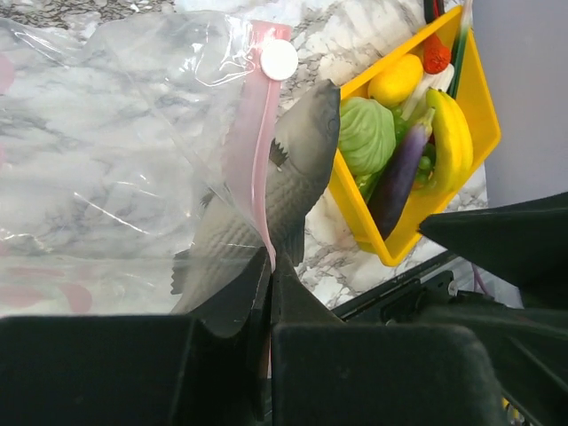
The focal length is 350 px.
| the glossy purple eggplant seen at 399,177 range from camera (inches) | 18.5 |
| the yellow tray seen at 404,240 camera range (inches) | 20.0 |
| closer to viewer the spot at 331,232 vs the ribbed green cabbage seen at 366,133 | ribbed green cabbage seen at 366,133 |
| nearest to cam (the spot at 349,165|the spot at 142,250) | spot at 142,250 |
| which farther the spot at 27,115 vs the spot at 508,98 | spot at 508,98 |
